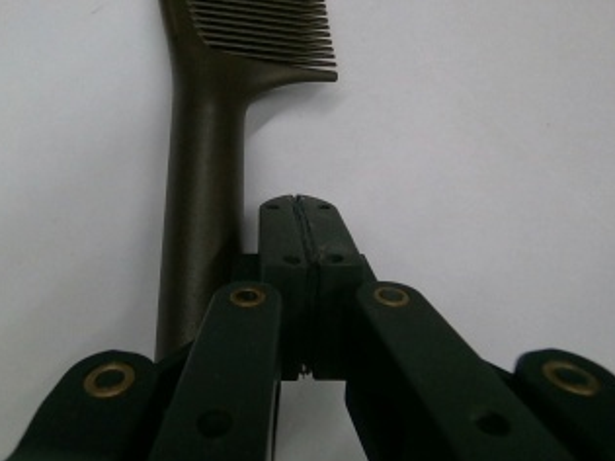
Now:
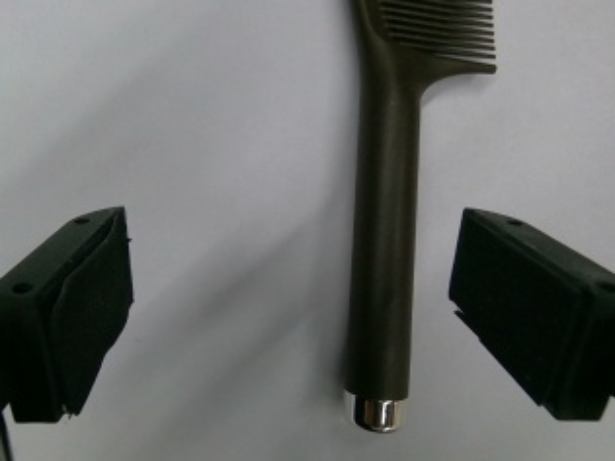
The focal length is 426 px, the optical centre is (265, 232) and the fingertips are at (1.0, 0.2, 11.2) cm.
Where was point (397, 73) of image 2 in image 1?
[213, 80]
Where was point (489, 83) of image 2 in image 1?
[333, 99]
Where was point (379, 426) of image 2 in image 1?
out of view
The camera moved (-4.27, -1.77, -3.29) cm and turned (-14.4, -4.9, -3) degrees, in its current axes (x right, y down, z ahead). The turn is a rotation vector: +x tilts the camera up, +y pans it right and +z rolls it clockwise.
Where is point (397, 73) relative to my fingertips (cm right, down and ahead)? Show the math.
Match in image 1: (213, 80)
Lens distortion: small
Corrected for the turn = (213, 80) rotated by (14.4, 4.9, 3) degrees = (257, -56)
Shift in x = 257 - 397 = -140 px
Pixels from centre = 257 - 265 = -8 px
Depth = (focal length * move right - pixels from centre * move ahead) / shift = (426 * (-4.27) - (-8) * (-3.29)) / (-140) = (-1819.02 - 26.32) / (-140) = -1845.34 / (-140) = 13.2 cm
Right of the camera = (x - centre x) * depth / focal length = (397 - 265) * 13.2 / 426 = 4.1 cm
Down from the camera = (y - centre y) * depth / focal length = (73 - 232) * 13.2 / 426 = -4.9 cm
From the fingertips = (right, down, depth) - fingertips = (4.1, -4.9, 13.2) - (1.0, 0.2, 11.2) = (3.1, -5.1, 2.0) cm
If I closed now, would that point be between the fingertips? no
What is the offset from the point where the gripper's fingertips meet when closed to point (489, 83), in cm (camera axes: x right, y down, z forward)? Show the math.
Match in image 1: (333, 99)
Lens distortion: small
Corrected for the turn = (333, 99) rotated by (14.4, 4.9, 3) degrees = (393, -30)
Shift in y = -30 - 83 = -113 px
Pixels from centre = -30 - 232 = -262 px
Depth = (focal length * move down - pixels from centre * move ahead) / shift = (426 * (-1.77) - (-262) * (-3.29)) / (-113) = (-754.02 - 861.98) / (-113) = -1616 / (-113) = 14.3 cm
Right of the camera = (x - centre x) * depth / focal length = (489 - 265) * 14.3 / 426 = 7.5 cm
Down from the camera = (y - centre y) * depth / focal length = (83 - 232) * 14.3 / 426 = -5.0 cm
From the fingertips = (right, down, depth) - fingertips = (7.5, -5.0, 14.3) - (1.0, 0.2, 11.2) = (6.5, -5.2, 3.1) cm
If I closed now, would that point be between the fingertips? no
